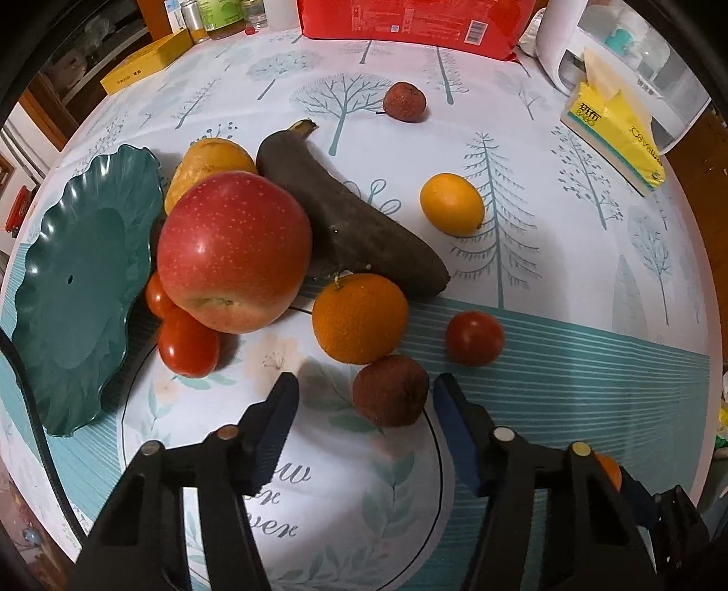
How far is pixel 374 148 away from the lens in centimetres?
16.8

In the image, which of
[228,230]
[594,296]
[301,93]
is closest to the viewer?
[228,230]

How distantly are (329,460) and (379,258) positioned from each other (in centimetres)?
9.7

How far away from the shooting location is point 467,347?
116 mm

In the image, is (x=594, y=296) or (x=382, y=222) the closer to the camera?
(x=382, y=222)

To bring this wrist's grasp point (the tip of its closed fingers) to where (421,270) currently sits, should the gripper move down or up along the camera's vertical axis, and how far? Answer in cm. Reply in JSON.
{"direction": "up", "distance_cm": 5.2}

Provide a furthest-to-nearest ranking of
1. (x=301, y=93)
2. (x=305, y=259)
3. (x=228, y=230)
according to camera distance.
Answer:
(x=301, y=93) > (x=305, y=259) > (x=228, y=230)

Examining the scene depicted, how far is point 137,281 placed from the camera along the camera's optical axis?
11.8 centimetres

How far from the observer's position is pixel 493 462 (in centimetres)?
6.5

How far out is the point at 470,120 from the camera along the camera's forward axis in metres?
0.18

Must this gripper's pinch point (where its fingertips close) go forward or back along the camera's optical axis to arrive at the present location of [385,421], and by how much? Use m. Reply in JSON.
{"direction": "back", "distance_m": 0.026}

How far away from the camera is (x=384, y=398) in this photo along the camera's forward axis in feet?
0.34

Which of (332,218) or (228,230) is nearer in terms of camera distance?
(228,230)

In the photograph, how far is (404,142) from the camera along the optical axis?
170 millimetres

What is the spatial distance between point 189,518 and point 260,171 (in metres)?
0.21

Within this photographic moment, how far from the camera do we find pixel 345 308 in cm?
10.4

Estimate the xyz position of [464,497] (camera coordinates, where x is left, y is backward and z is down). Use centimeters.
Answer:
(-5.3, -11.4, 9.9)

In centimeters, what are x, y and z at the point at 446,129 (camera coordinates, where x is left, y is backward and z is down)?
(-6.4, -17.6, -13.7)

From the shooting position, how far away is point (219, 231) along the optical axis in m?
0.08

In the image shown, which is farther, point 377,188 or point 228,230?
point 377,188

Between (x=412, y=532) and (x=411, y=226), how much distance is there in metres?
0.17

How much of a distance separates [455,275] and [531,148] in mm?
154

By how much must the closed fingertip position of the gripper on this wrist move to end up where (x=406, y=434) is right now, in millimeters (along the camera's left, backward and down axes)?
(-22, 7, 26)

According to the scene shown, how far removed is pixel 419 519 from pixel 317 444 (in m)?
0.07

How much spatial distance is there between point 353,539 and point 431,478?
0.175 ft

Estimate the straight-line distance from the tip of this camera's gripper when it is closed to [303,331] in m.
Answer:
0.04

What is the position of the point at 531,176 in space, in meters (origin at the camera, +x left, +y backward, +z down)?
(-0.129, -0.168, -0.101)
